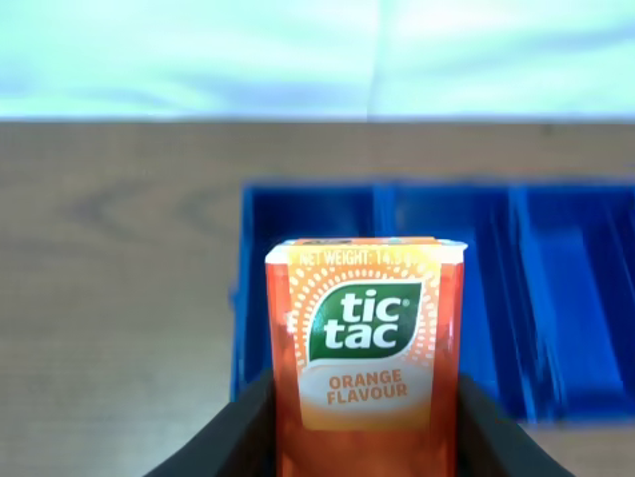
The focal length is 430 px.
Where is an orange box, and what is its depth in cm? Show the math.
Position in the image: (364, 291)
Edges: (274, 357), (458, 357)
Size in pixels = 458 - 274 = 184 px
Real size ≈ 3.5 cm
Depth = focal length × real size / size in pixels = 430 × 3.5 / 184 = 8.2 cm
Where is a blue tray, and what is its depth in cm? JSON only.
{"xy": [582, 352], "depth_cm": 34.8}
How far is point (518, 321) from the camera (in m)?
0.305
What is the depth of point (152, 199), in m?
0.383
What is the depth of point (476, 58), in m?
0.349
